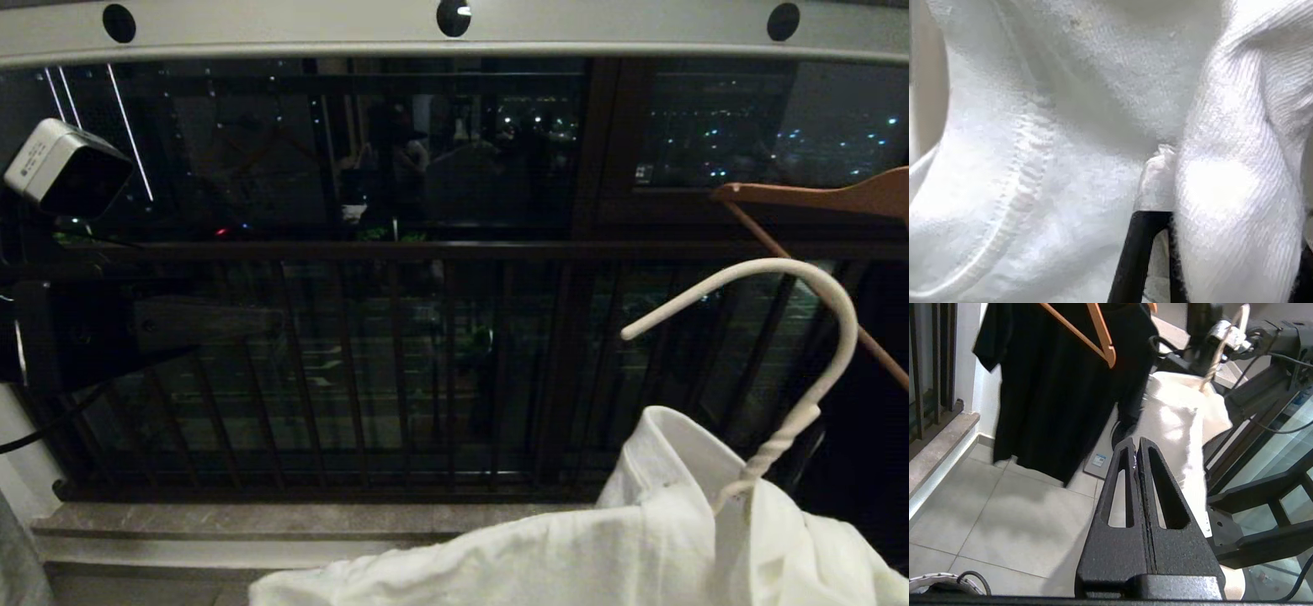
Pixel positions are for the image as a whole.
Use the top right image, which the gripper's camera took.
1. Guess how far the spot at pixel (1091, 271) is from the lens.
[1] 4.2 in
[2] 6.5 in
[2] 6.5 in
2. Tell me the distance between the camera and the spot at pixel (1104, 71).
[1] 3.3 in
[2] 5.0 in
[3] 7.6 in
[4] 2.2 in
[2] 5.0 in
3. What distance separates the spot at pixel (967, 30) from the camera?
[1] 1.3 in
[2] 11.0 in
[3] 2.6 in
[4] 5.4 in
[4] 5.4 in
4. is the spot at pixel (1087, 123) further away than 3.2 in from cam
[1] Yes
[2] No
[1] Yes
